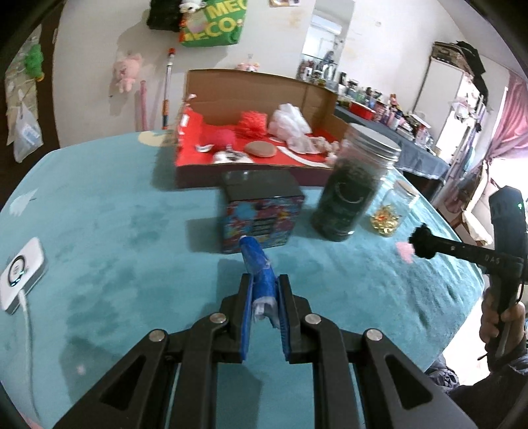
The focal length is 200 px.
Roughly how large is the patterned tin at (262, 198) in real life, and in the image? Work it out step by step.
Physical size ≈ 7.3 cm
Opposite edges: (261, 171), (264, 248)
Apparent size = √((264 − 261)² + (248 − 171)²) = 77 px
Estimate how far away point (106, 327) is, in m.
0.109
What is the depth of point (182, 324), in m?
0.132
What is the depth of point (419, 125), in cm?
107.2
